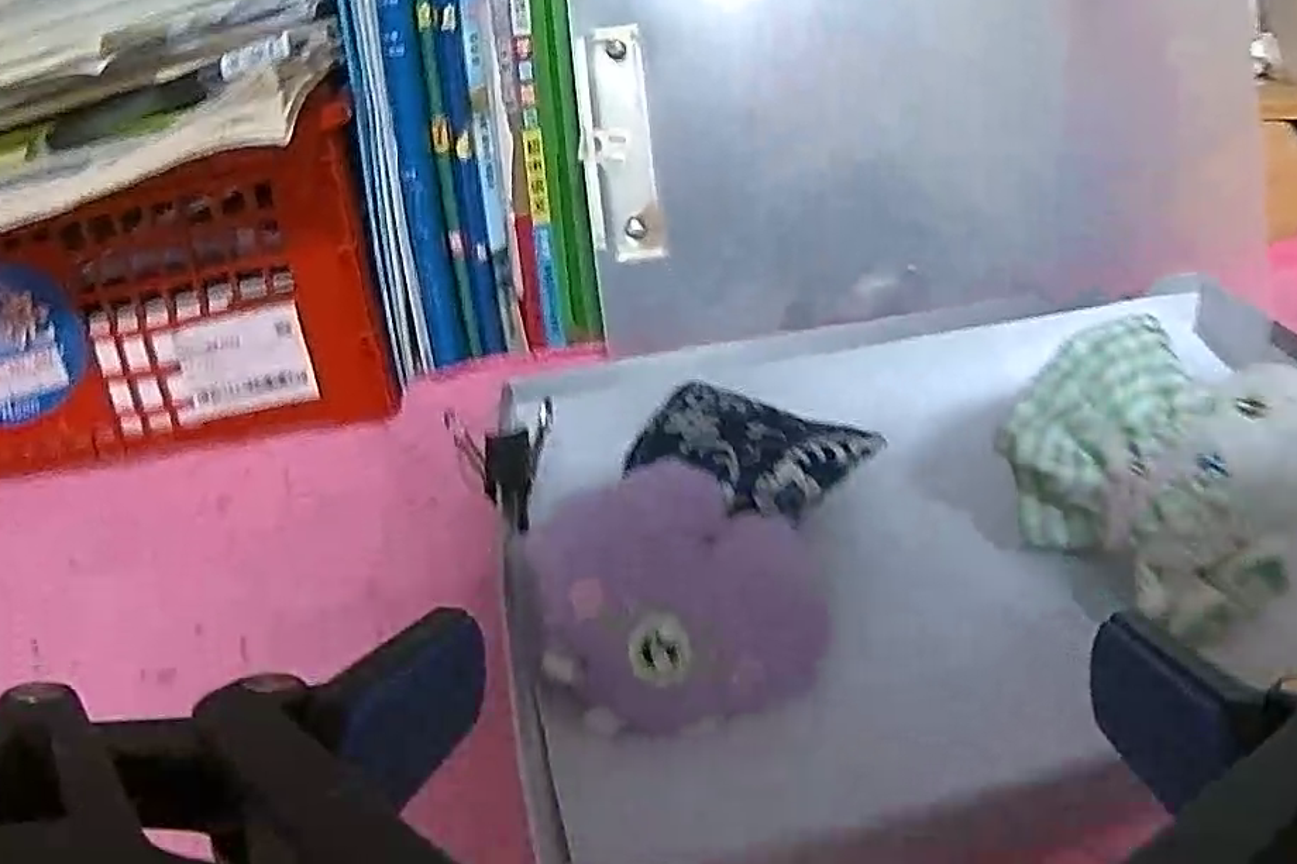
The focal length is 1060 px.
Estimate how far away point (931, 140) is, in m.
0.446
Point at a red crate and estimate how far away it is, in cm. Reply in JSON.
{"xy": [44, 341], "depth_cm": 37.9}
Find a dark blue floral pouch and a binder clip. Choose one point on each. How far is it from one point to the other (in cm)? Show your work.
Dark blue floral pouch: pixel (754, 447), depth ≈ 33.1 cm
Binder clip: pixel (506, 454), depth ≈ 32.6 cm
Offset in the image plane ≈ 7.9 cm
Depth offset = 33.1 - 32.6 = 0.5 cm
Total distance = √(offset in the image plane² + depth offset²) = √(7.9² + 0.5²) = 7.9 cm
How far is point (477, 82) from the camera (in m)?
0.407
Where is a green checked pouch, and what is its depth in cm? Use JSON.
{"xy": [1128, 465], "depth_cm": 28.8}
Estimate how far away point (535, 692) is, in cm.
25.8
